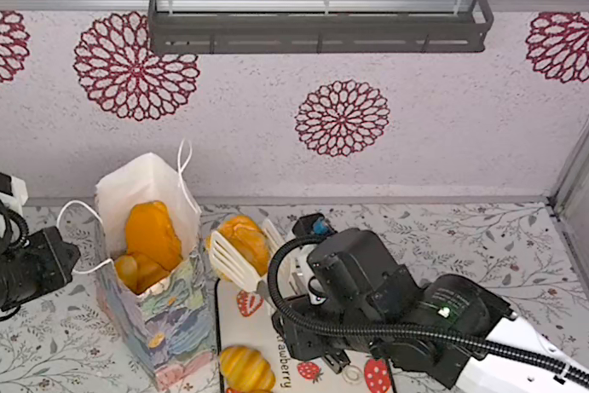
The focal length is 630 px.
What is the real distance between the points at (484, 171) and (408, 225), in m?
0.196
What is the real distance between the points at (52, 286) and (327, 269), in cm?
31.4
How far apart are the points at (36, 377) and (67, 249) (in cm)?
32.5
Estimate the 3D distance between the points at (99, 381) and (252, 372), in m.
0.246
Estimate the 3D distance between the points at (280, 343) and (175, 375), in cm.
18.6
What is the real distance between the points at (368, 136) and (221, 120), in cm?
27.9
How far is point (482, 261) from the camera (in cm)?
115.4
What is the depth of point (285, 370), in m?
1.004
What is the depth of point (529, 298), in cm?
109.6
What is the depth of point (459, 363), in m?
0.494
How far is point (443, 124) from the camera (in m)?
1.161
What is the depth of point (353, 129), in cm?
117.3
